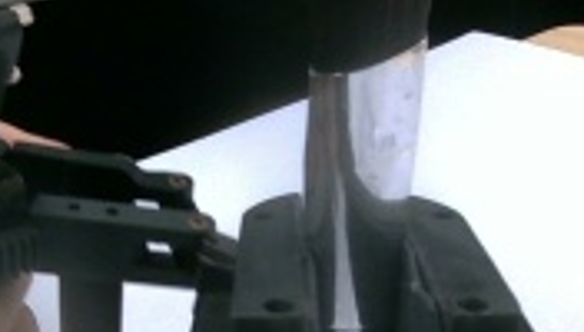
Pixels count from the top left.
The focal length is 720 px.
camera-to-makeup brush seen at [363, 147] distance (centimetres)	8.4
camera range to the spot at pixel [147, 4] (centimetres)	91.6
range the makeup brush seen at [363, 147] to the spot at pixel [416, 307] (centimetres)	1.9
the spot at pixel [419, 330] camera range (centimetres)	8.0
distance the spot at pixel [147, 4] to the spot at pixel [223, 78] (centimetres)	13.7
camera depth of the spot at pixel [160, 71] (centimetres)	94.6
